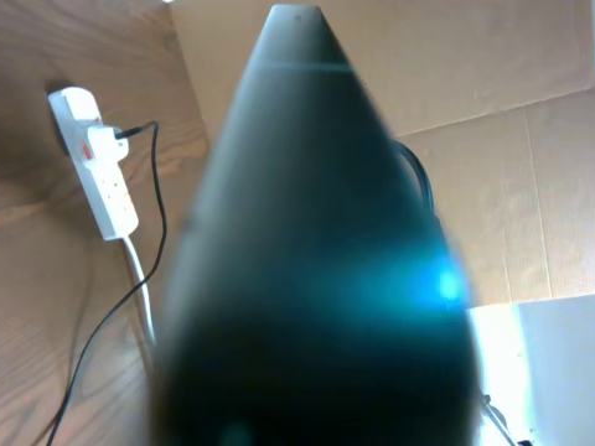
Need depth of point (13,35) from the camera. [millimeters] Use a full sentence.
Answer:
The depth of point (13,35) is 469 millimeters.
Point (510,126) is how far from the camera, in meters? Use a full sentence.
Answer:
The depth of point (510,126) is 0.789 meters.
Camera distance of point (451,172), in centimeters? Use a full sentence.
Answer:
The range from the camera to point (451,172) is 84.1 centimeters.
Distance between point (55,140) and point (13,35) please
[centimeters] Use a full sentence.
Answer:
The Euclidean distance from point (55,140) to point (13,35) measures 13.0 centimeters.
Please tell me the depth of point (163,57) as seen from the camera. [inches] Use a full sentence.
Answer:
Point (163,57) appears at a camera distance of 32.0 inches.
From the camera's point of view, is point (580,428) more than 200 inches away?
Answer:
No
